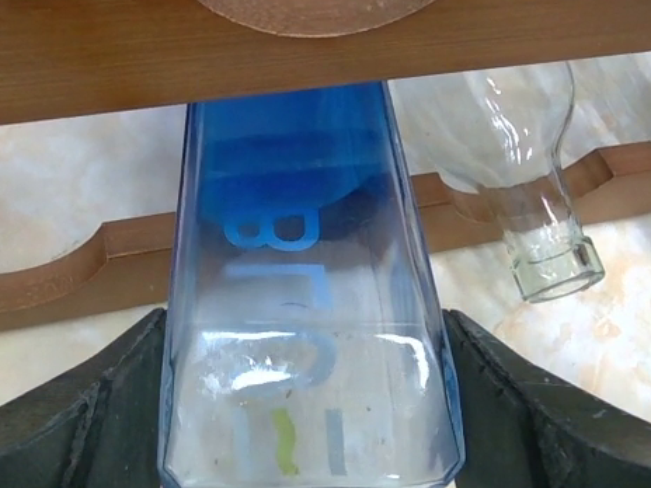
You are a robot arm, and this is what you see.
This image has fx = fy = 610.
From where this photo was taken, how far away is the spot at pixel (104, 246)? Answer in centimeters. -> It's 19.8 cm away.
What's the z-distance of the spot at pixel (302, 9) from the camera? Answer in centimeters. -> I'd say 13.1 cm.
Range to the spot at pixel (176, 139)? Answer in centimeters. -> Estimated at 26.6 cm.
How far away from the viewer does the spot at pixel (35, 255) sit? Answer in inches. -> 9.2 in, roughly.
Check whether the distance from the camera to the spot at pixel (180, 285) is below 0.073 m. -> no
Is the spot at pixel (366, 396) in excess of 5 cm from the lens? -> yes
